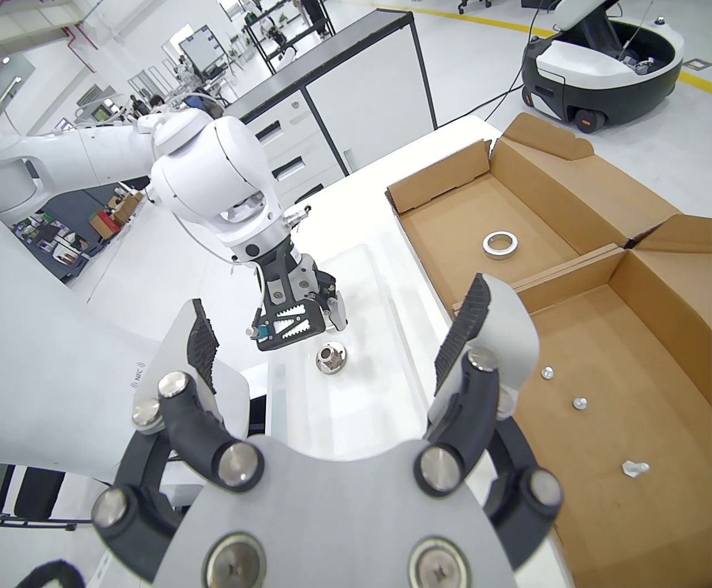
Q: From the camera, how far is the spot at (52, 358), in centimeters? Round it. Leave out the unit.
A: 29
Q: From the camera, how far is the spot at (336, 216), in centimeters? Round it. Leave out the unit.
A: 69
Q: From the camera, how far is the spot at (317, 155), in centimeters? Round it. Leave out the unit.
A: 101
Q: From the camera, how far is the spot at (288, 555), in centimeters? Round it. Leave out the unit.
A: 4
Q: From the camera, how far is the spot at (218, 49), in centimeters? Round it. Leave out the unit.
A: 406
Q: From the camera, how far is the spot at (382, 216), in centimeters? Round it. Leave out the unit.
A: 61
